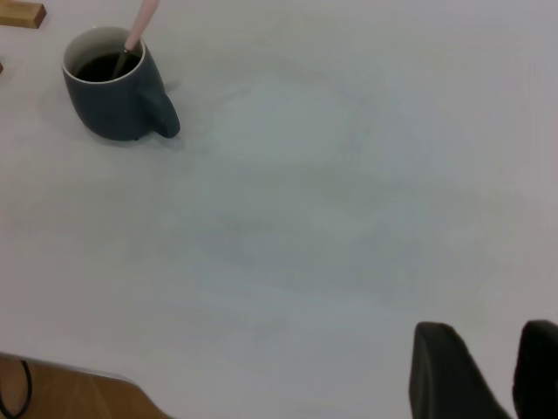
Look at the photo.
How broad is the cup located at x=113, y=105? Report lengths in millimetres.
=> 91 mm.
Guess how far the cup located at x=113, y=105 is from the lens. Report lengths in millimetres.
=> 521 mm.
